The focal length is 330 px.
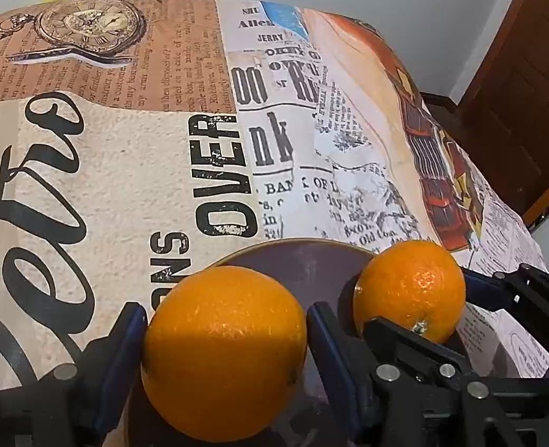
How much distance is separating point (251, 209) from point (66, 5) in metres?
0.336

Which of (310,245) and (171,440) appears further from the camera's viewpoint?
(310,245)

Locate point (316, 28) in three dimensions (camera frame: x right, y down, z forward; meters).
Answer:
(0.062, -0.250, 0.365)

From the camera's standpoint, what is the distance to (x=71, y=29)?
24.4 centimetres

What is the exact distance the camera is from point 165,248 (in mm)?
181

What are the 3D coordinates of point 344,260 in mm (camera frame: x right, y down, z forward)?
(41, 22, 187)

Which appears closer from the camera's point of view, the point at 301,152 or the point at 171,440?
the point at 171,440

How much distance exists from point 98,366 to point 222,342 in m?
0.035

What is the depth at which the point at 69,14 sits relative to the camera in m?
0.255

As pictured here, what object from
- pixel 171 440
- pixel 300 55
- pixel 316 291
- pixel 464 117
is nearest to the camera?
pixel 171 440

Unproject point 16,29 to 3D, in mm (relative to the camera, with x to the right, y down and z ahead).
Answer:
(-253, -202, 207)

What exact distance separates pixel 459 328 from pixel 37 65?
1.325 feet

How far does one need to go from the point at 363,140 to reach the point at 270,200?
11.6cm

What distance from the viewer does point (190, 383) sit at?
0.084m

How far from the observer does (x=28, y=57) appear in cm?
20.5

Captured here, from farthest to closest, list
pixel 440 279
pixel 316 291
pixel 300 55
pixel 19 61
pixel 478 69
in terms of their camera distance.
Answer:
pixel 478 69 → pixel 300 55 → pixel 19 61 → pixel 316 291 → pixel 440 279

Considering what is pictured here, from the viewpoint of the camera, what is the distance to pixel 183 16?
32.8 centimetres

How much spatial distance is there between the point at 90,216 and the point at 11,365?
10.1 centimetres

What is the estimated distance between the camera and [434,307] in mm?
142

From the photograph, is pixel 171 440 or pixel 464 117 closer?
pixel 171 440

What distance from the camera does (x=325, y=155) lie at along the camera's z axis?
261 mm

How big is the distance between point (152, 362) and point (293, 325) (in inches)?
1.83

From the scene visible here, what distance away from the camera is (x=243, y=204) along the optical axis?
0.218 m
